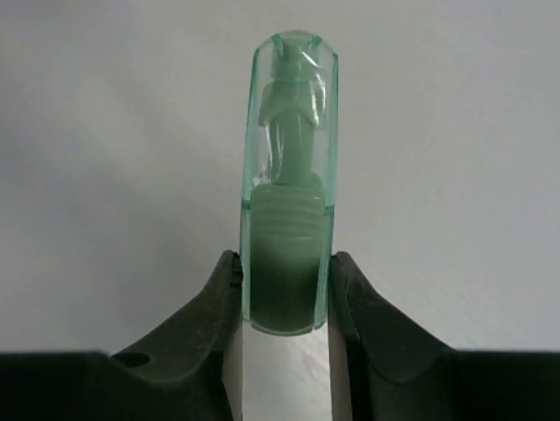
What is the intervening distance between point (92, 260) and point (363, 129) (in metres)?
0.171

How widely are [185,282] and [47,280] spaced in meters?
0.073

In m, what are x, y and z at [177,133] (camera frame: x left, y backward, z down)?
(0.060, -0.296, -0.045)

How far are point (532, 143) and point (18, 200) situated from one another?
0.305 meters

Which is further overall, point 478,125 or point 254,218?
point 478,125

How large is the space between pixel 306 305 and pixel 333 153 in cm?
17.1

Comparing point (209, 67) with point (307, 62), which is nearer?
point (307, 62)

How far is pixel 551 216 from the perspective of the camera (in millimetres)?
301

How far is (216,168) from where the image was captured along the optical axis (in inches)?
11.55

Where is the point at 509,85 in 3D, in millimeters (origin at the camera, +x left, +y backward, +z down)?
(-147, -316, -80)

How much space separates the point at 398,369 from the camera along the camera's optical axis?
0.221ft

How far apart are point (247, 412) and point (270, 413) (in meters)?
0.012

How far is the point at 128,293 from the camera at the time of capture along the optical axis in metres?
0.277

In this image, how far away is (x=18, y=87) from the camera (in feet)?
0.969

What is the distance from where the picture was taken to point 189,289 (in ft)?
0.917

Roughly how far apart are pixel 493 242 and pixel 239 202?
151 millimetres

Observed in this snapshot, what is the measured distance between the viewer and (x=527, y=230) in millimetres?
298

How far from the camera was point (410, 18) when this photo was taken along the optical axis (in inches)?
12.60

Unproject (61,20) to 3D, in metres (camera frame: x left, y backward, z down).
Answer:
(0.133, -0.305, -0.116)

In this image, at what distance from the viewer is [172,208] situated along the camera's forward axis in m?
0.287

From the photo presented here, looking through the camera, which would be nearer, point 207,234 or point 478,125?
point 207,234

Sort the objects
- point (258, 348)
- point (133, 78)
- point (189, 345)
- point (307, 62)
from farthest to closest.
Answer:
point (133, 78) > point (258, 348) > point (307, 62) > point (189, 345)

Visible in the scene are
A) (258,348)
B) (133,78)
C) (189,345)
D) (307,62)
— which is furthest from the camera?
(133,78)
